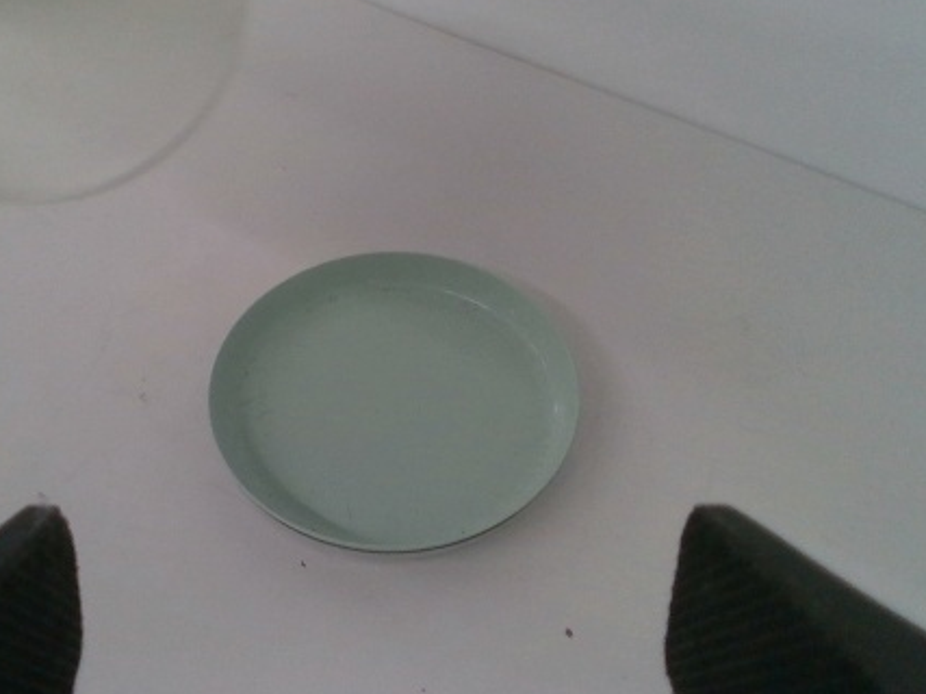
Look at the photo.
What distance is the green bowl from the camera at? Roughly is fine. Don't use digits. Fifty-two centimetres
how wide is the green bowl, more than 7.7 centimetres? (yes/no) Yes
